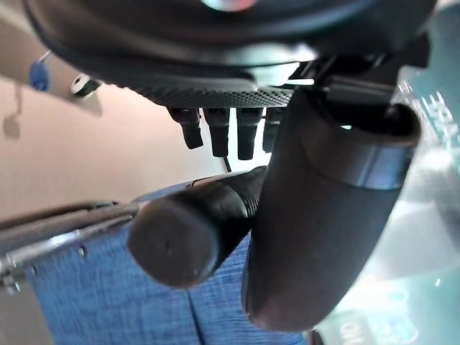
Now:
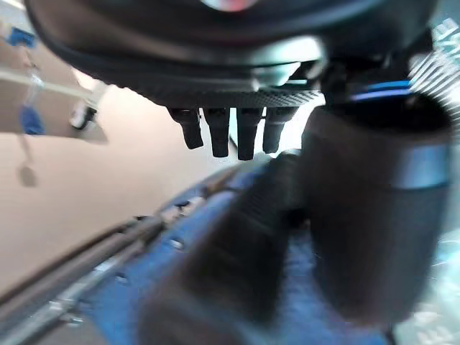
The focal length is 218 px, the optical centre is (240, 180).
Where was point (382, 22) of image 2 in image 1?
on the gripper
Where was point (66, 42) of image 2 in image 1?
on the gripper
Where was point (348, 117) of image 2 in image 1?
on the gripper
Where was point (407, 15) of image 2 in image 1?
on the gripper
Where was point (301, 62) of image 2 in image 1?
on the gripper
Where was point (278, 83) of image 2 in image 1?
on the gripper
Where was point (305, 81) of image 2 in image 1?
on the gripper
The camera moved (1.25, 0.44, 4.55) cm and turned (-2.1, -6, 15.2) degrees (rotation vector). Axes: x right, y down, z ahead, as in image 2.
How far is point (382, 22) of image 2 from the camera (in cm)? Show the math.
Match in image 1: it moves with the camera, so can't triangulate
Depth by eye ≈ 4.4 cm
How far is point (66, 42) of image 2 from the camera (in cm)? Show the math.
Match in image 1: it moves with the camera, so can't triangulate
Depth by eye ≈ 4.9 cm
